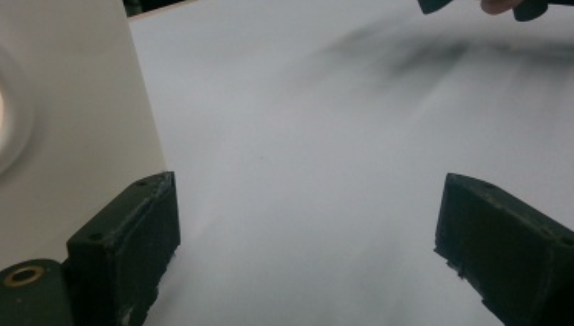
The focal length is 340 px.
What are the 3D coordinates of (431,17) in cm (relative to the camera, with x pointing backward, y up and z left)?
(-42.3, 18.1, -17.9)

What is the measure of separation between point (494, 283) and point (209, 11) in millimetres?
486

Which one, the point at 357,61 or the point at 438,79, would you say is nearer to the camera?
the point at 438,79

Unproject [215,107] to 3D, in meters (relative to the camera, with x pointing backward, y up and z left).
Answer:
(-0.264, 0.044, 0.057)

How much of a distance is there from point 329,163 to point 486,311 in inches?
4.31

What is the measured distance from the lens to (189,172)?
0.203 meters

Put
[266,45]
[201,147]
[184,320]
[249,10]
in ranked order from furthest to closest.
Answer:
[249,10] > [266,45] > [201,147] > [184,320]

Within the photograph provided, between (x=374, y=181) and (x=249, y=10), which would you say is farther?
(x=249, y=10)

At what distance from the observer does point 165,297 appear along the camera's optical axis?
0.138m

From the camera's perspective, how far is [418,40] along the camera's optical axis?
0.366m

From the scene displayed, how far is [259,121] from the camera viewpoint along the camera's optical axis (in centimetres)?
24.7

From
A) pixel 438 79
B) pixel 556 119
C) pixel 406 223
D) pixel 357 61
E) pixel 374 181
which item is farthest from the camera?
pixel 357 61

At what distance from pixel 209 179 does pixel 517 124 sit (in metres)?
0.216

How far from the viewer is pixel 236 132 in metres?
0.236

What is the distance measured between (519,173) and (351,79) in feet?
0.496

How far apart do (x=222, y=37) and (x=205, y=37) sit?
0.022 m

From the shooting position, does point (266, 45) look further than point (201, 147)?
Yes

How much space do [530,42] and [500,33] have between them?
0.034 m

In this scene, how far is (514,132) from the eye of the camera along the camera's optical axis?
231 mm

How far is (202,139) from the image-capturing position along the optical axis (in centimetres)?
22.9

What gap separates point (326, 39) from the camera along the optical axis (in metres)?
0.376

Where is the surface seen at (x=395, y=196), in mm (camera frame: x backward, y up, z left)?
(-184, -19, -59)

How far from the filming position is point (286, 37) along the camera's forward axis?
382mm
